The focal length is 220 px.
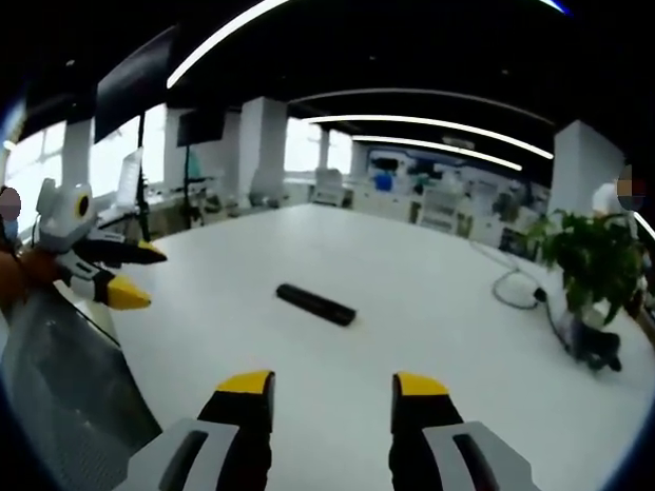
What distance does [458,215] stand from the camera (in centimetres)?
237.8

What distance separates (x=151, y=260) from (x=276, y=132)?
13.920 ft

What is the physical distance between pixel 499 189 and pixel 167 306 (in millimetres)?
4429

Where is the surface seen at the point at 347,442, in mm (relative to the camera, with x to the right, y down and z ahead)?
(19, 190, 153)

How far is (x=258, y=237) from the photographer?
0.702 meters

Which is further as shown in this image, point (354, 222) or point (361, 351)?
point (354, 222)

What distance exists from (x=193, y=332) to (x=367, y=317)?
11.20 inches

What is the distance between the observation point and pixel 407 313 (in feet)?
1.227

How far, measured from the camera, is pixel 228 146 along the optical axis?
3743mm

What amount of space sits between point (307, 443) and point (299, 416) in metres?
0.033

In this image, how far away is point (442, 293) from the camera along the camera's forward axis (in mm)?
453

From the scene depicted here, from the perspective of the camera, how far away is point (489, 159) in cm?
333.6

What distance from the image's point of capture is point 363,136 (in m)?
4.833

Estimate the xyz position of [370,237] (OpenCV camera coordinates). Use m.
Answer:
(0.155, -0.029, 0.793)

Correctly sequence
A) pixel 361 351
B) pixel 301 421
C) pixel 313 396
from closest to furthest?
pixel 301 421
pixel 313 396
pixel 361 351

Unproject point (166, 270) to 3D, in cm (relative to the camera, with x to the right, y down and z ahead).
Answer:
(-39.6, 5.2, 44.0)

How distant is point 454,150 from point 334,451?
4.968 meters

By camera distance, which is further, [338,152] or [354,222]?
[338,152]

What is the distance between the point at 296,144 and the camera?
175.63 inches

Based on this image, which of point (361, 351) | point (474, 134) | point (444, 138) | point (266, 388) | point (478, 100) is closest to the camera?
point (266, 388)

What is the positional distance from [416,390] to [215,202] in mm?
2609

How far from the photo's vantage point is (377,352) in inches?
11.09

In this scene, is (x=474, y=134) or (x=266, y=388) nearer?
(x=266, y=388)
